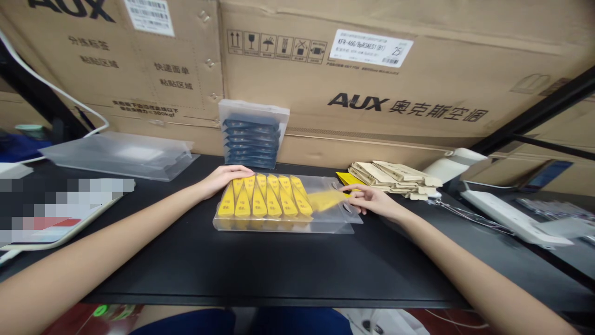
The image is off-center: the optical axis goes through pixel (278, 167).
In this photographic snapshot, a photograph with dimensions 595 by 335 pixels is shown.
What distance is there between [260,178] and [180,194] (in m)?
0.148

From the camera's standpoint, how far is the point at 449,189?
488 millimetres

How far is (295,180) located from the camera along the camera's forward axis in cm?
32.5

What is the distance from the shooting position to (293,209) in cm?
25.2

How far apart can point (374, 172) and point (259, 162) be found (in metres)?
0.337

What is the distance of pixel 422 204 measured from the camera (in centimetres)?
41.1

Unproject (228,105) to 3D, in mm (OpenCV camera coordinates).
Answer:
(-101, -167, 296)

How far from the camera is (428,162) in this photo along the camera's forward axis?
0.486 meters

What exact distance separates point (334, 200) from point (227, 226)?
0.217 m

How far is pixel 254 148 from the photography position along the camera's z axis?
0.382 metres

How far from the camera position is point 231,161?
1.391ft

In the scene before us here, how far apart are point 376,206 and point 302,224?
16.4 centimetres

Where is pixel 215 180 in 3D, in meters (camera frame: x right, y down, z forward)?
(-0.119, 0.029, 0.278)

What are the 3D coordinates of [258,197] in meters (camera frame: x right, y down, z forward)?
(-0.036, 0.070, 0.269)

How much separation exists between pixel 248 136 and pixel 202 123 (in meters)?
0.140

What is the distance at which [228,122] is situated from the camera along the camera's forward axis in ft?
1.069

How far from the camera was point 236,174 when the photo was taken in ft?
0.979
